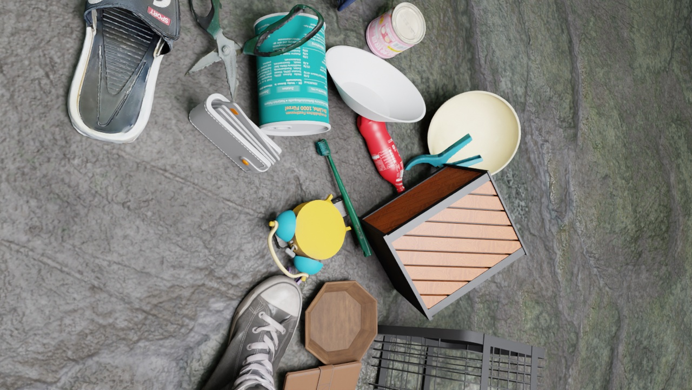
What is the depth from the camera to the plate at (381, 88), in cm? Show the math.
Edge pixels: (325, 53), (423, 117)
Actual size across the view: about 17.9 cm
Size in the image = sqrt((423 - 325)^2 + (117 - 53)^2) = 117 px
Focal length: about 500 px
Depth = focal length * actual size / size in the image = 500 * 17.9 / 117 = 76.5 cm
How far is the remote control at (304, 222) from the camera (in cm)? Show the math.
Edge pixels: (271, 228), (350, 228)
Actual size across the view: about 11.8 cm
Size in the image = 350 - 271 = 79 px
Depth = focal length * actual size / size in the image = 500 * 11.8 / 79 = 74.7 cm
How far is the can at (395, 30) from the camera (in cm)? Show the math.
Edge pixels: (368, 46), (423, 15)
Actual size across the view: about 10.1 cm
Size in the image = sqrt((423 - 368)^2 + (46 - 15)^2) = 63 px
Depth = focal length * actual size / size in the image = 500 * 10.1 / 63 = 80.2 cm
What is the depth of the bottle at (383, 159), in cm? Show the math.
Edge pixels: (363, 117), (399, 193)
Actual size across the view: about 13.4 cm
Size in the image = sqrt((399 - 363)^2 + (193 - 117)^2) = 84 px
Depth = focal length * actual size / size in the image = 500 * 13.4 / 84 = 79.8 cm
